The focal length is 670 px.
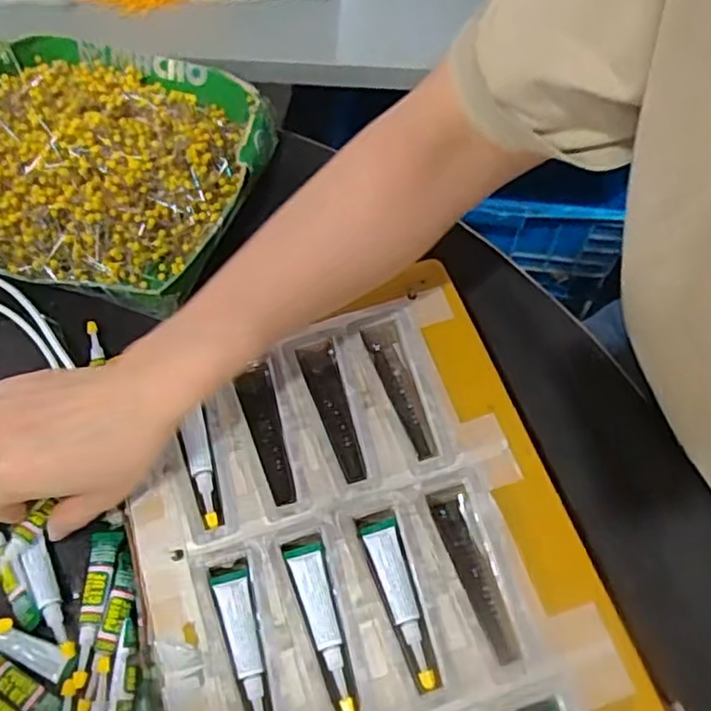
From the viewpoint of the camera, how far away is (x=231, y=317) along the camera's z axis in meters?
0.34

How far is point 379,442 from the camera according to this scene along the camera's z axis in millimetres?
387

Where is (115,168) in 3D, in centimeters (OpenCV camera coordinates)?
(-17.6, -13.7, 49.0)

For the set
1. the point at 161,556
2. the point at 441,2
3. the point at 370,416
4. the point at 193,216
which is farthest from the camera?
the point at 441,2

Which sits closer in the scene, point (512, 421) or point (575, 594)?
point (575, 594)

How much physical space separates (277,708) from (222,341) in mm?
182

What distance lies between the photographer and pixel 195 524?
14.45 inches

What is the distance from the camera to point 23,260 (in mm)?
488

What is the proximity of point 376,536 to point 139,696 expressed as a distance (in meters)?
0.15

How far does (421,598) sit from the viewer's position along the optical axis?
0.35 meters

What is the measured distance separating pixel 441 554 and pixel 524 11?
0.841ft

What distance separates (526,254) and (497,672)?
595 millimetres

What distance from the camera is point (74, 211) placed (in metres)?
0.48

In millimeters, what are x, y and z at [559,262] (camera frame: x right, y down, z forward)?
(250, -113, 841)

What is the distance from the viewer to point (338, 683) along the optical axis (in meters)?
0.33

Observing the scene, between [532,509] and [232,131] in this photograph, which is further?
[232,131]

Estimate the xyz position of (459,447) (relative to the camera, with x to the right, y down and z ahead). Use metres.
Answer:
(0.059, 0.053, 0.386)

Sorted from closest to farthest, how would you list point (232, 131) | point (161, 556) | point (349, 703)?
point (349, 703)
point (161, 556)
point (232, 131)

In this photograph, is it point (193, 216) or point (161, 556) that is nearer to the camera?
point (161, 556)

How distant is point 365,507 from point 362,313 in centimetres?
12.4

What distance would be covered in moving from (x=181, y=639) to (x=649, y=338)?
282 mm

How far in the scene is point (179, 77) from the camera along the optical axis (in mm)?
566

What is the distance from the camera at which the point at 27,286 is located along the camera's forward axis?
1.572ft
